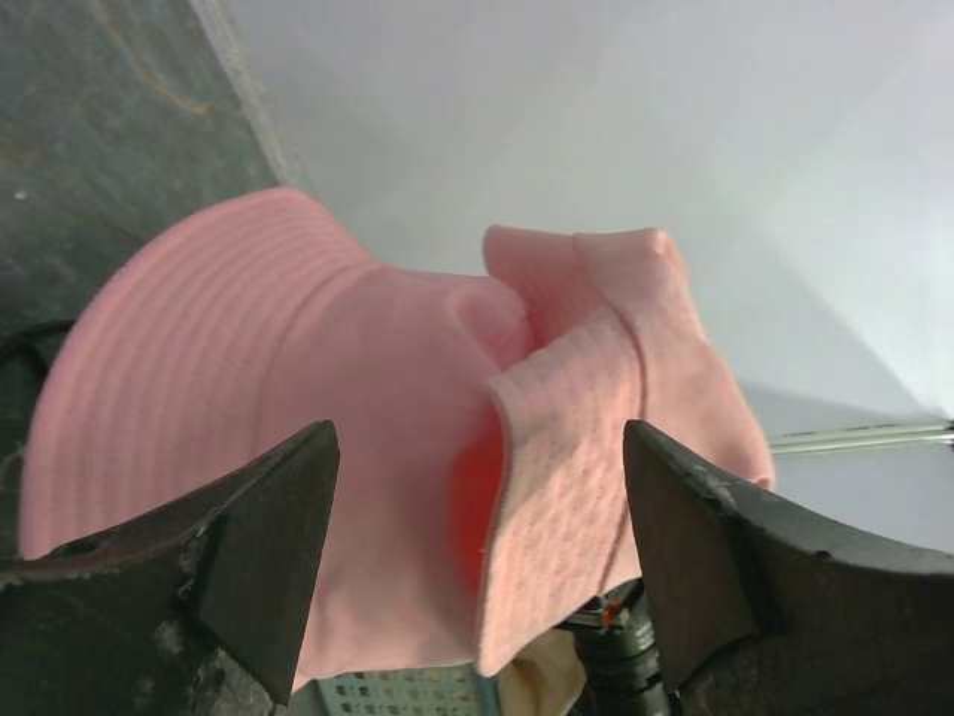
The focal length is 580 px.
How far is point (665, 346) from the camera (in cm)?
18.0
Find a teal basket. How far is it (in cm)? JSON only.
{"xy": [419, 692], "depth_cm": 51.5}
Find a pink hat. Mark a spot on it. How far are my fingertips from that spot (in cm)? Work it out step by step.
Where the fingertips would meet: pixel (476, 432), depth ≈ 14.9 cm
Pink hat: pixel (254, 327), depth ≈ 22.2 cm
Ahead = object depth - fingertip depth = 22.2 - 14.9 = 7.3 cm
Right of the fingertips ≈ -8.6 cm
Down from the fingertips ≈ -3.0 cm
Total distance = √(ahead² + right² + down²) = √(7.3² + (-8.6)² + (-3.0)²) = 11.7 cm
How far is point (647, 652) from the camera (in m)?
0.359
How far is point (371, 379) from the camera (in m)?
0.211
